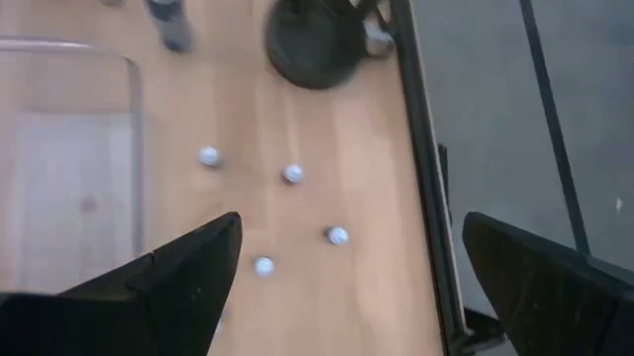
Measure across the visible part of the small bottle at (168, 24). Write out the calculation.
True size ≈ 3.1 cm
Endpoints: (157, 28), (186, 20)
Size in pixels = √((186 - 157)² + (28 - 20)²) = 30 px
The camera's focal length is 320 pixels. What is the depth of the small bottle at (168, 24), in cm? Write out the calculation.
Depth = focal length × true size / size in pixels = 320 × 3.1 / 30 = 33.1 cm
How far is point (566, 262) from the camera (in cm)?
6.8
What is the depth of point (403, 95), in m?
0.42
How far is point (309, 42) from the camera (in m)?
0.38
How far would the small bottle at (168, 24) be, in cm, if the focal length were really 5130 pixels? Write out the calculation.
Depth = focal length × true size / size in pixels = 5130 × 3.1 / 30 = 530.1 cm
